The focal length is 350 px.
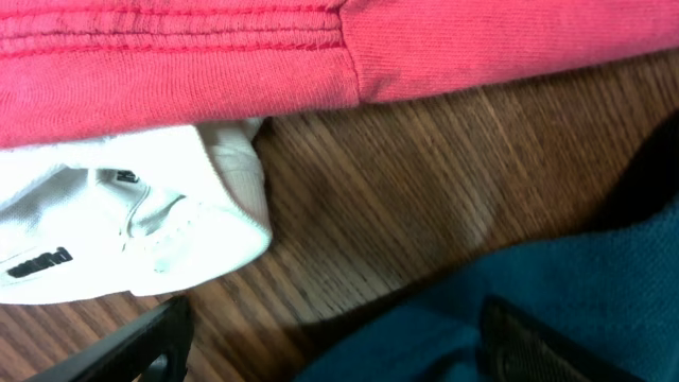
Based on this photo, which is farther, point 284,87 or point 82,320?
point 82,320

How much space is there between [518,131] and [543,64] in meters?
0.019

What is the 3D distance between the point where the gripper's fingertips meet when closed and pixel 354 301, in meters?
0.007

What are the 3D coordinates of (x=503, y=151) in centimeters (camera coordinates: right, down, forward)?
(4.2, -1.0, 8.7)

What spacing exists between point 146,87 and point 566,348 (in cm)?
9.4

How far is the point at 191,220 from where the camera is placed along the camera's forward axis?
7.9 centimetres

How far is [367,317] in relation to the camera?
100 mm

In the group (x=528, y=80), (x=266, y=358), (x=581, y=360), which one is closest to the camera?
(x=581, y=360)

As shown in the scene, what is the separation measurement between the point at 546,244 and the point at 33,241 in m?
0.132

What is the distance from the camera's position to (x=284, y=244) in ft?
0.303

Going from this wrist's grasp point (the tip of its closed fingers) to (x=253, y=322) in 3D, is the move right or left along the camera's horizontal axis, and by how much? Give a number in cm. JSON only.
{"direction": "left", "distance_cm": 2.4}

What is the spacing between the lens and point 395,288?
9.8cm

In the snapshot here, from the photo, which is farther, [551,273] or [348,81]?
[551,273]

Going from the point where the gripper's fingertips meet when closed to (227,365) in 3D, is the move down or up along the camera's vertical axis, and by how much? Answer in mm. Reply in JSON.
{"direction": "down", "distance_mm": 19}

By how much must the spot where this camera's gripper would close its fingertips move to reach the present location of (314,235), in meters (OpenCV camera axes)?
(-0.006, -0.022, -0.003)

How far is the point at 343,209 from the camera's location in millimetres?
90

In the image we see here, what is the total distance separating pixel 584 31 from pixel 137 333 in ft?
0.363

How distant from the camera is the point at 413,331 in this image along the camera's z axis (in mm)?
98

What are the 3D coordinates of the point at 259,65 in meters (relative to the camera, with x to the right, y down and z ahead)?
(-0.015, -0.024, 0.065)

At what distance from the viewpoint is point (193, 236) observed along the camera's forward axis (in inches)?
3.18

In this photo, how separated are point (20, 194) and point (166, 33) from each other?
0.051 meters

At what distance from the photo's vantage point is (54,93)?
0.067 m

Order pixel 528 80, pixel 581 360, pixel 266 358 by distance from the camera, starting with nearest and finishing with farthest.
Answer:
pixel 581 360, pixel 528 80, pixel 266 358

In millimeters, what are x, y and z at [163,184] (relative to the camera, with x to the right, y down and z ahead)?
(-36, -2, 71)

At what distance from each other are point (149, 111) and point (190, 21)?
1.9 centimetres

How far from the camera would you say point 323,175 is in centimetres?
8.7
